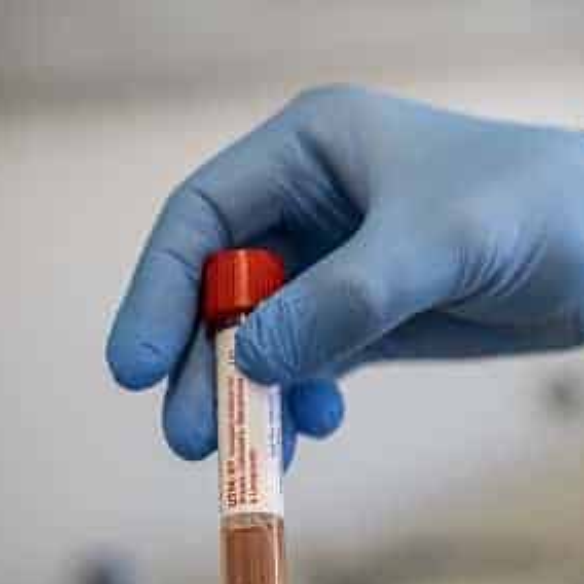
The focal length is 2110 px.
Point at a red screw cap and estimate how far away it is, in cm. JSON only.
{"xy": [239, 282], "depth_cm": 52.0}
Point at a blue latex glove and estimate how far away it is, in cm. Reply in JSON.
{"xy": [387, 251], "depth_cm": 51.9}
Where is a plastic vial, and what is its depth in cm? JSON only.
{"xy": [247, 459], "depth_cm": 49.9}
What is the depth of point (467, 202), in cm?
53.9
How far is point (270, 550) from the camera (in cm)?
49.8
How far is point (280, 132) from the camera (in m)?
0.560
